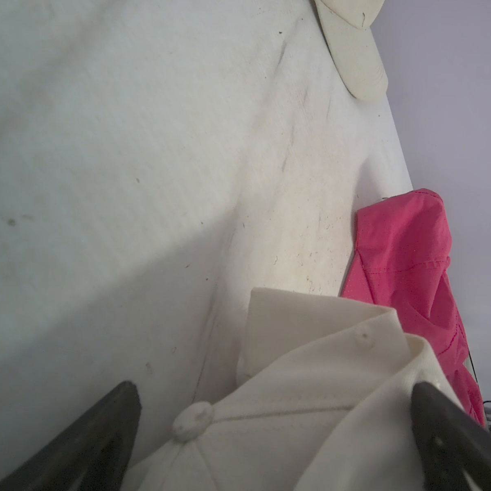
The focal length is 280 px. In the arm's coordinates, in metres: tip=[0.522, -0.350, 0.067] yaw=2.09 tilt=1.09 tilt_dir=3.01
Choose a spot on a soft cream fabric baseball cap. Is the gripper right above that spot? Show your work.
Soft cream fabric baseball cap: at (347, 17)
Where the gripper would land: (278, 397)
Error right in the image ~ 0.131 m
Error up in the image ~ 0.325 m
Image right, in the arm's axes = (cos(yaw), sin(yaw)) = (cos(2.09), sin(2.09)) = (-0.496, 0.868)
Image up, in the arm's axes = (-sin(yaw), cos(yaw)) = (-0.868, -0.496)
Move = error right * image right + error up * image up = 0.131 * (-0.496, 0.868) + 0.325 * (-0.868, -0.496) = (-0.347, -0.047) m
Goal = tip + move = (0.522, -0.350) + (-0.347, -0.047) = (0.175, -0.397) m
Distance to move = sqrt((-0.347)**2 + (-0.047)**2) = 0.350 m
Lined up (within 0.02 m)? 0.350 >= 0.02, so no
